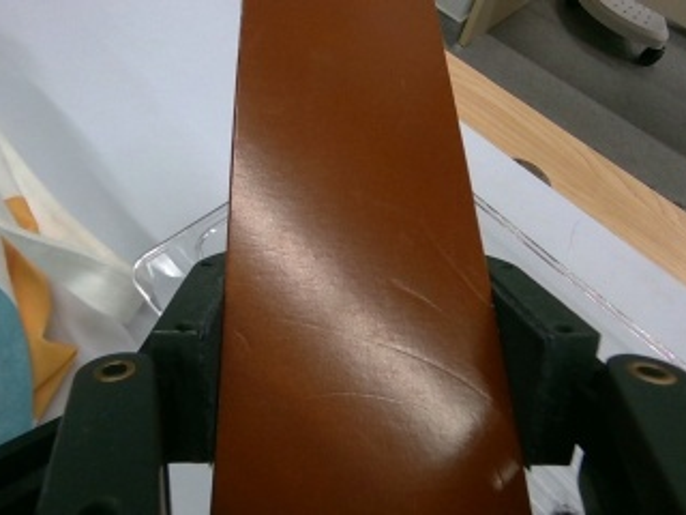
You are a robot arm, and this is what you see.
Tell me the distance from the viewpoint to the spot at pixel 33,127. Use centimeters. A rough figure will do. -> ~30 cm.
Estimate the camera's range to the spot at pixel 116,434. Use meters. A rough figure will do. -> ~0.05 m.
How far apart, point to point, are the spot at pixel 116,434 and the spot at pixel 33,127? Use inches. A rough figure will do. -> ~13 in.
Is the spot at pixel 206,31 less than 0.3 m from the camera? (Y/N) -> N.
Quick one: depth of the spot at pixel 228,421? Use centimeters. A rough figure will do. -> ~7 cm.
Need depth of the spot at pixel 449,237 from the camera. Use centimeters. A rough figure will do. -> ~9 cm.
